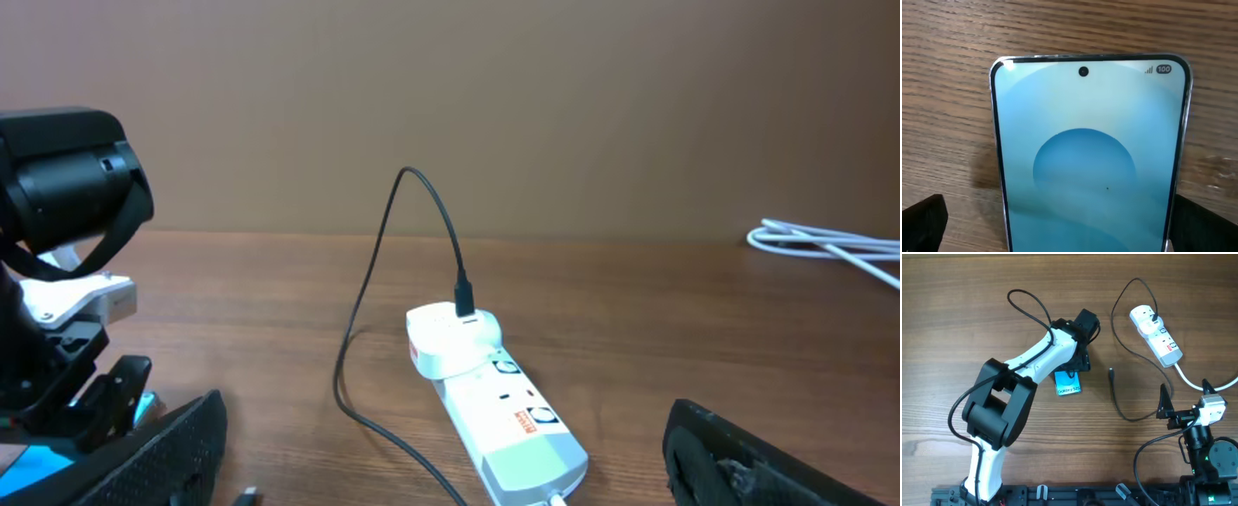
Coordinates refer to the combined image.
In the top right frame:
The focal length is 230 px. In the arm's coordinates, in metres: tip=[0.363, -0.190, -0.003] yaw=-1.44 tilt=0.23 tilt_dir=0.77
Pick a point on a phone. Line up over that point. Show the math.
Phone: at (1087, 161)
Going straight down, the gripper lands at: (1056, 206)
Error right in the image ≈ 0.012 m
Error up in the image ≈ 0.023 m
Image right, in the arm's axes = (cos(yaw), sin(yaw)) = (cos(-1.44), sin(-1.44)) = (0.130, -0.991)
Image up, in the arm's axes = (-sin(yaw), cos(yaw)) = (0.991, 0.130)
Move = error right × image right + error up × image up = 0.012 × (0.130, -0.991) + 0.023 × (0.991, 0.130) = (0.024, -0.009) m
Target = tip + move = (0.363, -0.190) + (0.024, -0.009) = (0.387, -0.199) m
Length of the move = √(0.024² + (-0.009)²) = 0.026 m
Lined up before moving (within 0.02 m)? 0.026 ≥ 0.02, so no
